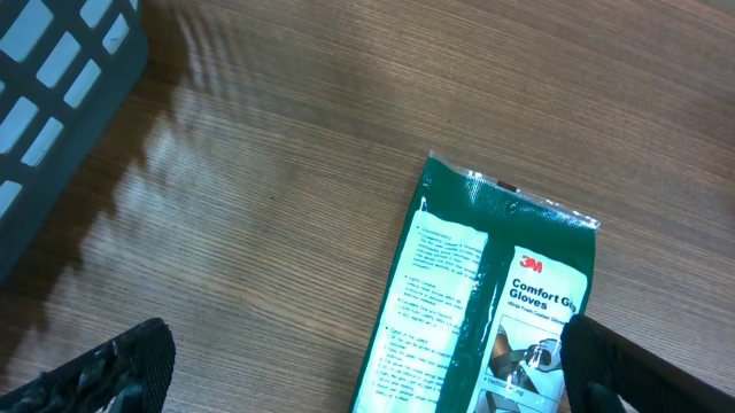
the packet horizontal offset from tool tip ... Right by 3 inches
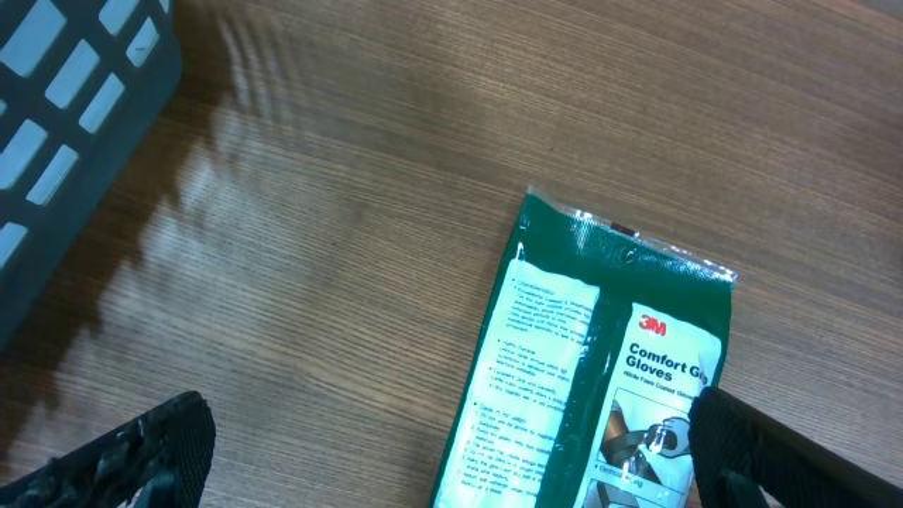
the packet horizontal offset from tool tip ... Right by 3 inches
